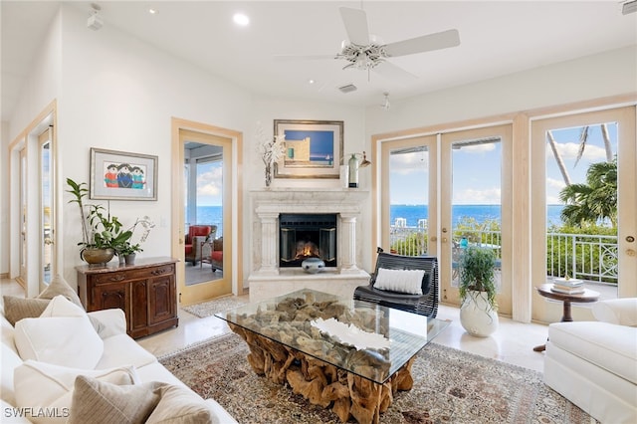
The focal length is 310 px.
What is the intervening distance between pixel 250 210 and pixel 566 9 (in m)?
4.07

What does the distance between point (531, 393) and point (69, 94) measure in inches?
179

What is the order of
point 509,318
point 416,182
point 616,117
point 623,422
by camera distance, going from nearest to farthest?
point 623,422
point 616,117
point 509,318
point 416,182

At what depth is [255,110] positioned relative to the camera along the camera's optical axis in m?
4.70

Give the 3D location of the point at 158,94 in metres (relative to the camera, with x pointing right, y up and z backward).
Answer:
(-1.85, 1.37, -3.59)

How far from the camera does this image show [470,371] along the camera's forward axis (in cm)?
244

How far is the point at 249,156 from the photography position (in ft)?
15.2

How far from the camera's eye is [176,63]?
3.74 meters

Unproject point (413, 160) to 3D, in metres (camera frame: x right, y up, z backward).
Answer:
(1.43, 0.77, -4.66)

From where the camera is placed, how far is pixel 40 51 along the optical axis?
3561mm

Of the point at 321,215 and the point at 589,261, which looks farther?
the point at 321,215

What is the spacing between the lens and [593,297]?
2.67 metres

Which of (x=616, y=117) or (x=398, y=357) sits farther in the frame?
(x=616, y=117)

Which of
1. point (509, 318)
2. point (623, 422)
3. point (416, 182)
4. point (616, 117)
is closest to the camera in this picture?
point (623, 422)

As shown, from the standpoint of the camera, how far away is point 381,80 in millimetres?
3986

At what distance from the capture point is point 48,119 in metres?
3.42

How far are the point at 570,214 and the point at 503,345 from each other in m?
1.73

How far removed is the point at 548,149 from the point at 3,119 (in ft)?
29.1

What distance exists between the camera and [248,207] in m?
4.64

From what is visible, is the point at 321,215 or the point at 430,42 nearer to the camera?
the point at 430,42

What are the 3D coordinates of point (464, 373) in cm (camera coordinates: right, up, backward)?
(113, -126, -241)

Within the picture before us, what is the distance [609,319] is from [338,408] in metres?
2.03

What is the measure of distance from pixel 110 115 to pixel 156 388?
3179mm
